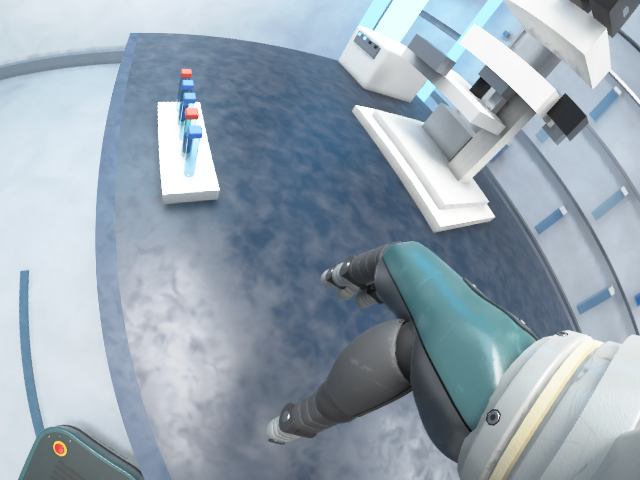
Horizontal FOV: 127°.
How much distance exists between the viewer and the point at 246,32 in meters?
2.12

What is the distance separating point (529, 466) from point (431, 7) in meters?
2.98

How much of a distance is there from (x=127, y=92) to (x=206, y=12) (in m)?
2.06

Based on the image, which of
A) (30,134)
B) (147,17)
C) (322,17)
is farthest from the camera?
(322,17)

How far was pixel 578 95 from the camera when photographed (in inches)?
53.09

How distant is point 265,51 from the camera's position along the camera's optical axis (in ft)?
3.11

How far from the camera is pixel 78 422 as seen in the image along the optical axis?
633 millimetres

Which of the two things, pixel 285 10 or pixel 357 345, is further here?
pixel 285 10

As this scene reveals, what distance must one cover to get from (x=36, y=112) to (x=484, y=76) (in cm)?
247.9

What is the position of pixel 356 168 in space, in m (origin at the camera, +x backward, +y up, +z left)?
(-0.725, 0.184, -0.094)

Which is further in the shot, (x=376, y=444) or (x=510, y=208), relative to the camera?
(x=510, y=208)

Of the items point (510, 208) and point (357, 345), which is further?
point (510, 208)

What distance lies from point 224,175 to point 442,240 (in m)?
0.56

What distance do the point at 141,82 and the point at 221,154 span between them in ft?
1.16

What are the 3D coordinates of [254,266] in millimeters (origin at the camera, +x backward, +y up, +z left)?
(-452, -42, 105)

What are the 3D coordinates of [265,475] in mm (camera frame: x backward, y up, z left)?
(-283, -306, 71)

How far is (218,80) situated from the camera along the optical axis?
705 millimetres

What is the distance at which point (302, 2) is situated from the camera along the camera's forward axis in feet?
6.66

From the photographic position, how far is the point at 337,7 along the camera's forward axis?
2.18 m

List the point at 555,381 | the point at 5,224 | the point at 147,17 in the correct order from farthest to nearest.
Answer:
the point at 147,17, the point at 5,224, the point at 555,381

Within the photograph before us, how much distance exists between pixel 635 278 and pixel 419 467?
225.1cm

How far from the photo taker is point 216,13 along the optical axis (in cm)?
183.4

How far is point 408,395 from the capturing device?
43.4 centimetres
